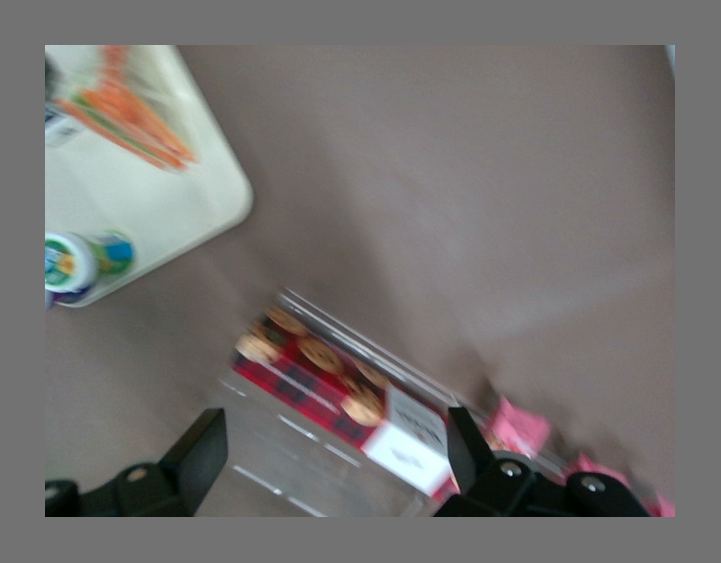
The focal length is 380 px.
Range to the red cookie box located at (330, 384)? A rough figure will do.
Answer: 33 centimeters
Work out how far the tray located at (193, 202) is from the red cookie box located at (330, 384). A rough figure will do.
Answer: 25 centimeters
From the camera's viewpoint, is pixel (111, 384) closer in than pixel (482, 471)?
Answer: no
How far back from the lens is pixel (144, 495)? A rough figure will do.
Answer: 9 centimeters
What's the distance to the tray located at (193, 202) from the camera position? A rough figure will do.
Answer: 41 centimeters
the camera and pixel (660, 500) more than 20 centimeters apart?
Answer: yes
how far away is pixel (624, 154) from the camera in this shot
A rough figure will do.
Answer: 40 centimeters
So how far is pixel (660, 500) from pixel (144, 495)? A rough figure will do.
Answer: 55 centimeters
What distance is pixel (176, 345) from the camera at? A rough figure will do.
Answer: 45 centimeters
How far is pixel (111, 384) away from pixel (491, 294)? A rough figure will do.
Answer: 46 centimeters
